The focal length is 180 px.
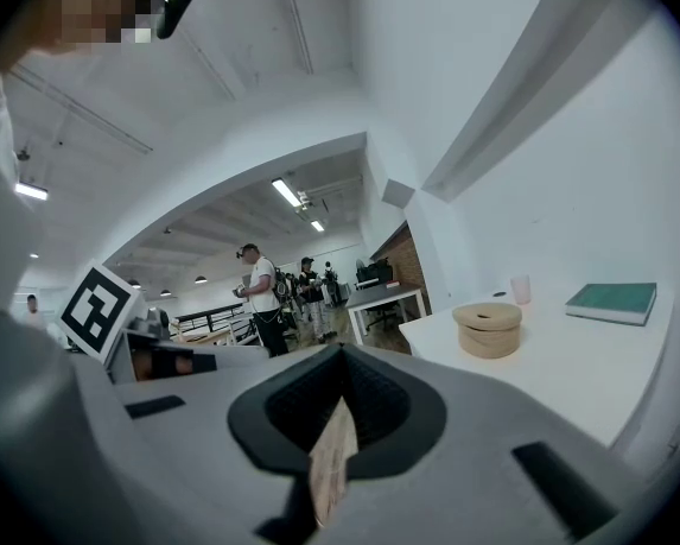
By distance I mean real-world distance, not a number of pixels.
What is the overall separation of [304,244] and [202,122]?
430.8 cm

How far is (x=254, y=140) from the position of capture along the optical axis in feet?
4.17

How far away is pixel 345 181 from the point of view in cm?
320.2

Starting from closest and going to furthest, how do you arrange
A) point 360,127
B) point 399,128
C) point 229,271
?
point 399,128 < point 360,127 < point 229,271

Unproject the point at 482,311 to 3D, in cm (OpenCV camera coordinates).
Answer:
(43.9, 13.0, 46.6)

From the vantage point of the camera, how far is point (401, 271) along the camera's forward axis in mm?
2939

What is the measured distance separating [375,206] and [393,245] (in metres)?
0.74

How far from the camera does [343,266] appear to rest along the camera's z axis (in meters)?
5.40

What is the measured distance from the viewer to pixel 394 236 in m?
2.67

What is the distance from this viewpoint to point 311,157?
1376 millimetres

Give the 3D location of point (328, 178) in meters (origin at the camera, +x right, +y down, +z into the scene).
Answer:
(-0.258, -2.003, 3.503)

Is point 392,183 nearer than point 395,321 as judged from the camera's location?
Yes

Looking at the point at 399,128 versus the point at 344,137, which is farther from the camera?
the point at 344,137

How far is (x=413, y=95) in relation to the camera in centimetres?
64.5

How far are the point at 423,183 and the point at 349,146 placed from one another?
0.79 meters

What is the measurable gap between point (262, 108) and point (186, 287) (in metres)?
6.62

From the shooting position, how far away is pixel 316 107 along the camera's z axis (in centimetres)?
121.2

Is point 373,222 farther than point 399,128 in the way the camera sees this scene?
Yes

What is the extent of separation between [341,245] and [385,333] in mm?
3292

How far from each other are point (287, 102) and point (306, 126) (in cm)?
41.6

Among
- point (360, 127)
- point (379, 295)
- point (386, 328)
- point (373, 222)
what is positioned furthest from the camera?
point (373, 222)

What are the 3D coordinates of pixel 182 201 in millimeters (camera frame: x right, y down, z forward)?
(-1601, -682, 1367)

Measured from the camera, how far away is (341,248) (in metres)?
5.40
